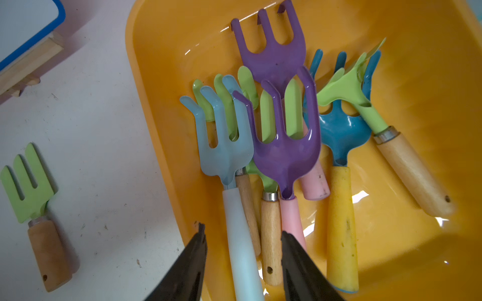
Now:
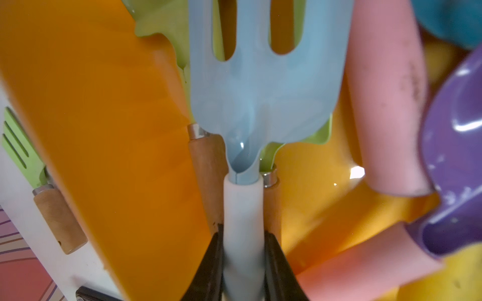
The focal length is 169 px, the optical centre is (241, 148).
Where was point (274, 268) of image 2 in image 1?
on the gripper
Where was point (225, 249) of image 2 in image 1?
moved
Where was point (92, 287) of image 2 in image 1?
out of view
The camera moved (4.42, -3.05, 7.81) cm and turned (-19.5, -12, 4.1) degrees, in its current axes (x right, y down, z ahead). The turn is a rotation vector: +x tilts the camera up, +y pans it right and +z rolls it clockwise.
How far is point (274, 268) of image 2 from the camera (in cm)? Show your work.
Match in image 1: it moves with the camera, so can't triangulate
Estimated depth ≈ 6.8 cm
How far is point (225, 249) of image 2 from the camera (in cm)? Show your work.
Match in image 1: it moved, so can't triangulate
Estimated depth ≈ 7.9 cm
